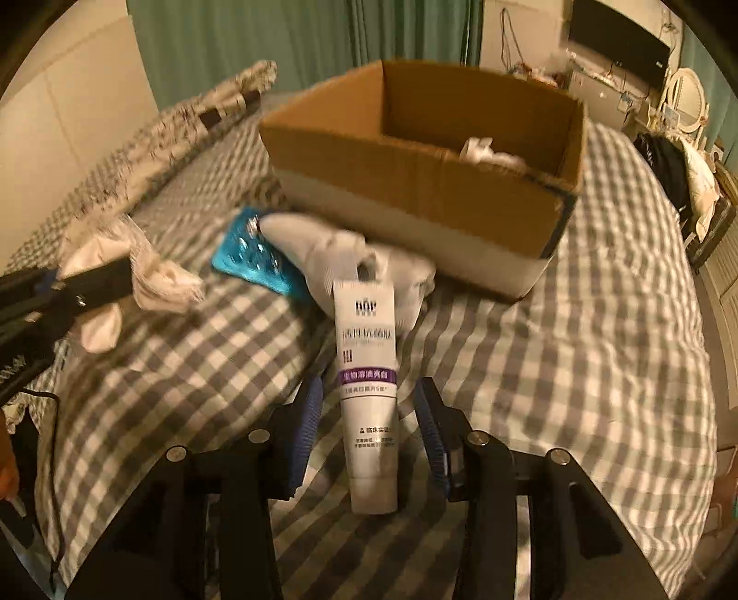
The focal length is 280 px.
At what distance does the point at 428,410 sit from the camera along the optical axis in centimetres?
9.3

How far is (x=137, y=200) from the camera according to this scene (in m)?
0.341

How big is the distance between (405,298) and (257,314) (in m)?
0.096

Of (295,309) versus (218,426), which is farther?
(295,309)

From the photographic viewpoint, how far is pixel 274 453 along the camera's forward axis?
2.81 inches

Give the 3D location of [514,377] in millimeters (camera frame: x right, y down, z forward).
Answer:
(73, 34, 127)

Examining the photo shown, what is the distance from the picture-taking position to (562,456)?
0.200 ft

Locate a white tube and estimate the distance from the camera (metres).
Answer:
[367, 369], 0.120 metres

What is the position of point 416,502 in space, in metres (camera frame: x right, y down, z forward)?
(0.019, 0.079, 0.095)

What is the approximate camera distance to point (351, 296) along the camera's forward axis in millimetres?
134

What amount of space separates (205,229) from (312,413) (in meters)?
0.191

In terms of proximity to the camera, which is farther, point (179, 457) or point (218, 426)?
point (218, 426)

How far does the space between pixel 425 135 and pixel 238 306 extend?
27.8cm

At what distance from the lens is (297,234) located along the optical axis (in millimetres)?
177

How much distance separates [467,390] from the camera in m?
0.131

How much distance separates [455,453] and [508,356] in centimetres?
8.7

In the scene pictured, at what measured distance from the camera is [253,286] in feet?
0.604

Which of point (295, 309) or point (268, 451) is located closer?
point (268, 451)
